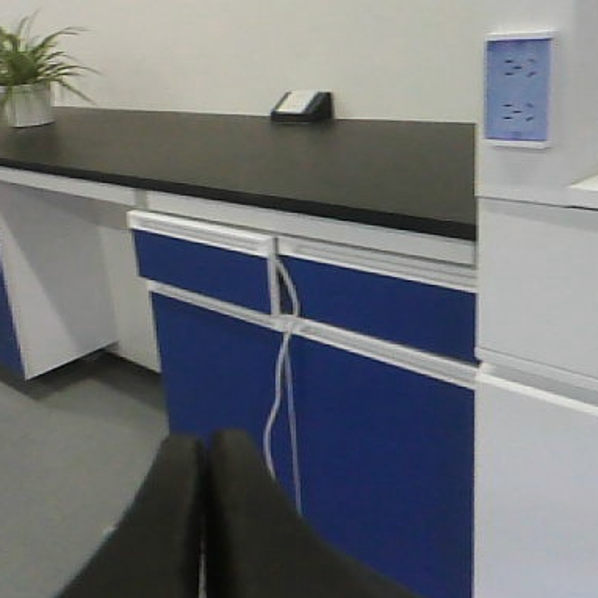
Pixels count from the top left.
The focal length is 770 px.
Report x, y, z in cm for the potted plant, relative to the camera, with axes x right, y down, z forward.
=> (-55.1, -68.4, 233.8)
How is the socket positioned relative to the camera? Give its x, y, z in cm, where the axes are x right, y down, z forward.
=> (31.2, -22.7, 76.8)
